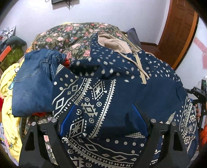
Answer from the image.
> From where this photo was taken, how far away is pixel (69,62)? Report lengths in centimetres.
33.2 centimetres
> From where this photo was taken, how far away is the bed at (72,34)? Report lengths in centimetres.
41.3 centimetres
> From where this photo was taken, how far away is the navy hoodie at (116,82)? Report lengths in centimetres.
20.3 centimetres
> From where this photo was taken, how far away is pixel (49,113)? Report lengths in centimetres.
18.5 centimetres
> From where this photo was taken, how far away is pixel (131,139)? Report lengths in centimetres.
12.9 centimetres
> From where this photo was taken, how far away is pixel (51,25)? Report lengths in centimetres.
79.5 centimetres
